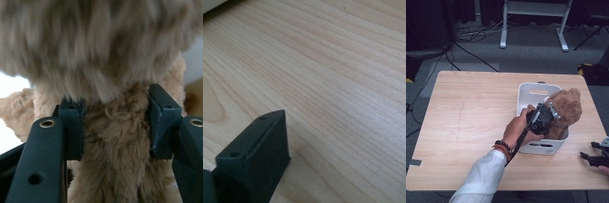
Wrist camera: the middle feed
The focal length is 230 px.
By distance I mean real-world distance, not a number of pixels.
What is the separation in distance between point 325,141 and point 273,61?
2.32 inches

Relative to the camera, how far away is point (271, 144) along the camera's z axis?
77 millimetres

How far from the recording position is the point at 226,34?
158 millimetres

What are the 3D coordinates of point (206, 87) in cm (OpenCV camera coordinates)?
(-5.2, -0.7, 13.7)

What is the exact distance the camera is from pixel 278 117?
0.085m

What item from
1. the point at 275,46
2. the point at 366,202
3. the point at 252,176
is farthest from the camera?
the point at 275,46

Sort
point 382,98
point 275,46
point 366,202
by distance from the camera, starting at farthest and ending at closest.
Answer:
point 275,46 > point 382,98 > point 366,202

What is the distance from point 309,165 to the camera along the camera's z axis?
105mm

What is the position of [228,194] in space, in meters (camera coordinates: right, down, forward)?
(-0.019, 0.025, 0.065)

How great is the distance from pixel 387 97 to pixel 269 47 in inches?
3.03

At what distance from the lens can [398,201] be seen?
90 millimetres

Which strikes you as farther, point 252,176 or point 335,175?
point 335,175

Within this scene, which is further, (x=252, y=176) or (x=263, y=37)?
(x=263, y=37)

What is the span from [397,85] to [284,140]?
0.069 meters

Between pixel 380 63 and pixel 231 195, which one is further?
pixel 380 63

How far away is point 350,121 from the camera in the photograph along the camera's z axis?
0.112 metres

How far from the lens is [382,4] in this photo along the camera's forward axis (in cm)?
15.2

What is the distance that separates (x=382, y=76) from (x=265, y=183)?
84mm

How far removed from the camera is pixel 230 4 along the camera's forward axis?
0.173 m

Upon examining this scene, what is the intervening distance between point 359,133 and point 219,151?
0.067 meters

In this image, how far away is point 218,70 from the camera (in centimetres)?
14.2

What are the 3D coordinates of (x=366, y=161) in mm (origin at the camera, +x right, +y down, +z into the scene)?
(28, 27, 101)

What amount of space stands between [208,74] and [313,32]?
6.5 cm
